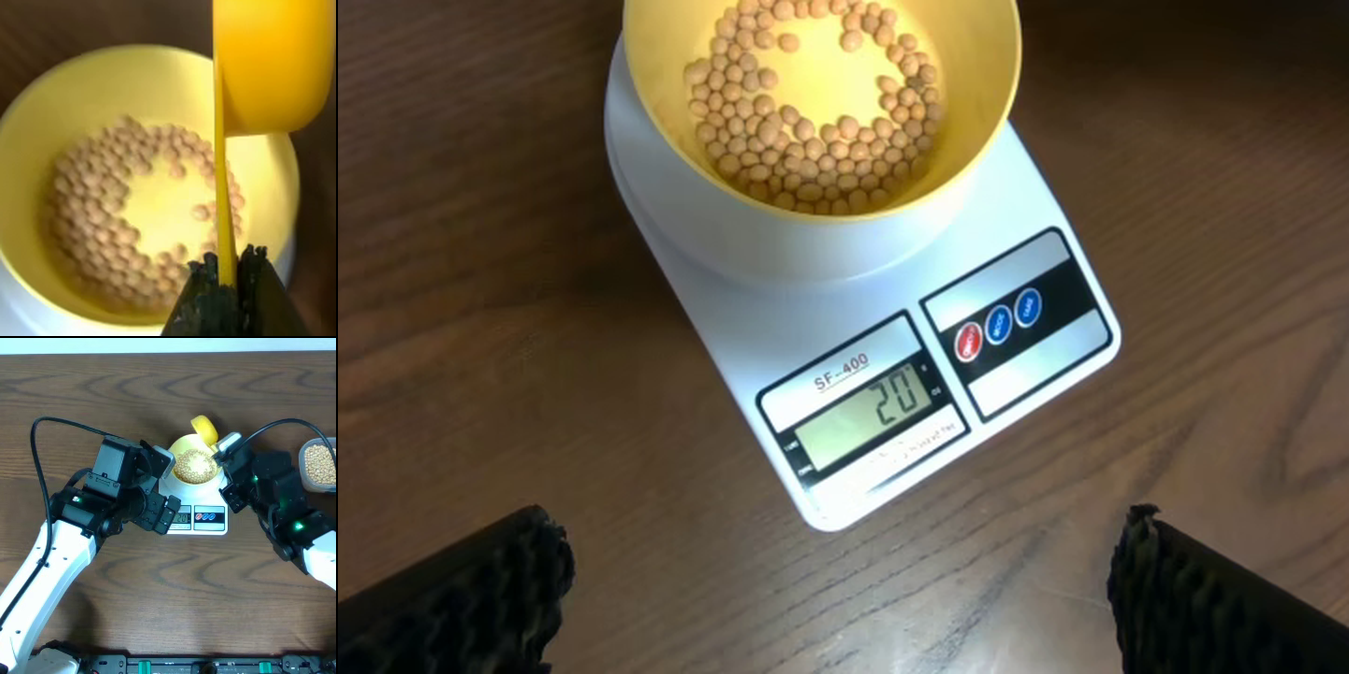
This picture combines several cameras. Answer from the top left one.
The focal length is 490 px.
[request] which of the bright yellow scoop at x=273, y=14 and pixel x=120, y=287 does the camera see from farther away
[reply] Pixel x=120, y=287.
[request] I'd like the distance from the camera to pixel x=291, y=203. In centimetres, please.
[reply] 18.3 cm.
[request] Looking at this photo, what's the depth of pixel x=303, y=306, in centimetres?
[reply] 25.0 cm.
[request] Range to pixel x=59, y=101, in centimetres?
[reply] 21.4 cm.
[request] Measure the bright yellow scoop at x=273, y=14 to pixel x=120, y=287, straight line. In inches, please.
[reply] 5.4 in.
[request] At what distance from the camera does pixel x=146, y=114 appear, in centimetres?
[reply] 23.8 cm.
